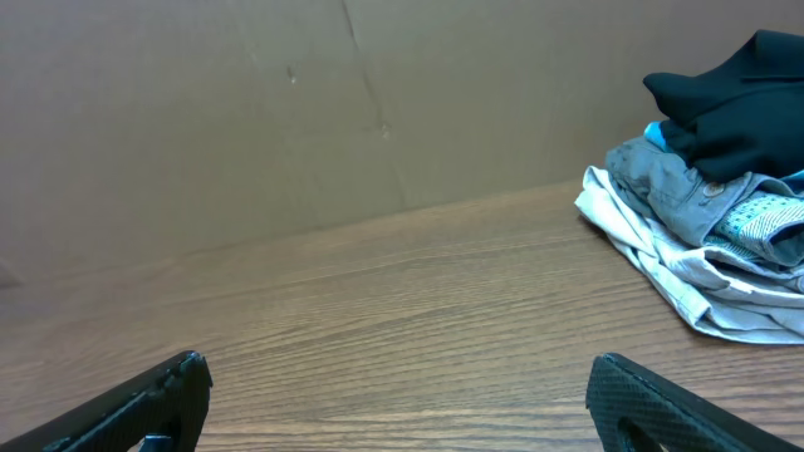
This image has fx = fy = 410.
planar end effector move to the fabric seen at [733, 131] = Right by 268 mm, up by 5 mm.
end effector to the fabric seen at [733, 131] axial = 257 mm.
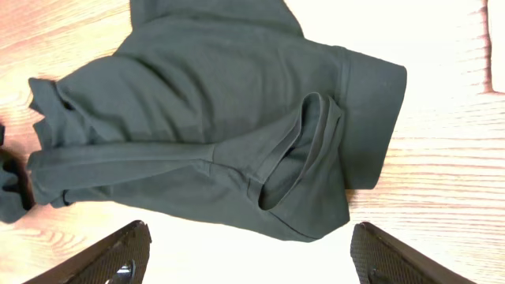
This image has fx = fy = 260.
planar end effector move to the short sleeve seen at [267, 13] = Right by 18 mm, up by 83 mm.
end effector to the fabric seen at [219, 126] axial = 243 mm.
